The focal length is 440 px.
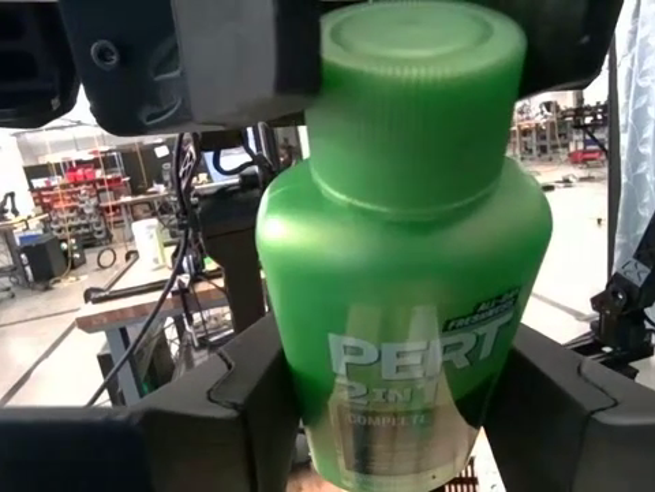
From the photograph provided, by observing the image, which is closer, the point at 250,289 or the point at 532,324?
the point at 250,289

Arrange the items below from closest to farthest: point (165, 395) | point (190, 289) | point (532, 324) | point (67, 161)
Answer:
point (165, 395), point (190, 289), point (532, 324), point (67, 161)

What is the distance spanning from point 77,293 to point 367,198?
5.898 metres

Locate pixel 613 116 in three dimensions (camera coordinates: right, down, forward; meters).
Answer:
(1.476, -0.665, 2.205)

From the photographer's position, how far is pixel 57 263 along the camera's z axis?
5573 millimetres

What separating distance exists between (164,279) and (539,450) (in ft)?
6.155

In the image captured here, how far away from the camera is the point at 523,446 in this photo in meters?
0.075

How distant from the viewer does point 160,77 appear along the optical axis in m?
0.087

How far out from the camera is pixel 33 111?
0.108 m

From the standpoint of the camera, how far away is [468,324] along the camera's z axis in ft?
0.199

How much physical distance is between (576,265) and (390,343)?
12.647ft

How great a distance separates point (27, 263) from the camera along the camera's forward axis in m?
5.448

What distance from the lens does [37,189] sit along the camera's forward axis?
5.208 metres

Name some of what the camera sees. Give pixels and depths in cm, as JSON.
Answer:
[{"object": "small green bottle", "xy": [405, 315], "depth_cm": 5.8}]

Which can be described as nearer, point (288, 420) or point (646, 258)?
point (288, 420)

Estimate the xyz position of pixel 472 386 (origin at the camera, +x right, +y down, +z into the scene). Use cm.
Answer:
(2.4, 2.3, 7.1)

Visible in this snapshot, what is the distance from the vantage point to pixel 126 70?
88 millimetres

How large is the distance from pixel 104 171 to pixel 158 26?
19.195ft
